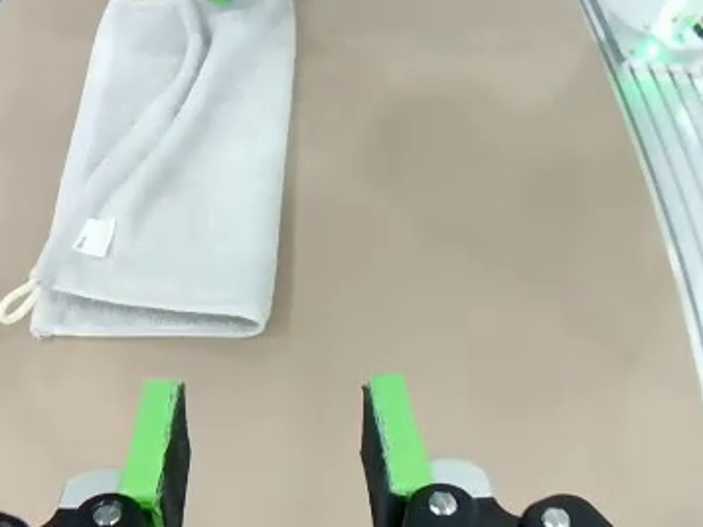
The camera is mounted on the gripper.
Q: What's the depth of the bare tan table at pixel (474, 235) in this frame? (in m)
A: 0.523m
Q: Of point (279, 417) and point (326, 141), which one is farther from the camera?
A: point (326, 141)
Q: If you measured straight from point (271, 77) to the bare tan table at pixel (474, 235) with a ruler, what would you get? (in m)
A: 0.221m
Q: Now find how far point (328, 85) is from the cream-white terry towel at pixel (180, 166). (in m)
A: 0.147m
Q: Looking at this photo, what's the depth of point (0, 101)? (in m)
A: 0.566m
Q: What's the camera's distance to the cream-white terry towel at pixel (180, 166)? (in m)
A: 0.539m
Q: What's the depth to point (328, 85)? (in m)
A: 0.594m
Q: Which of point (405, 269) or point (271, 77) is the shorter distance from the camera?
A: point (405, 269)
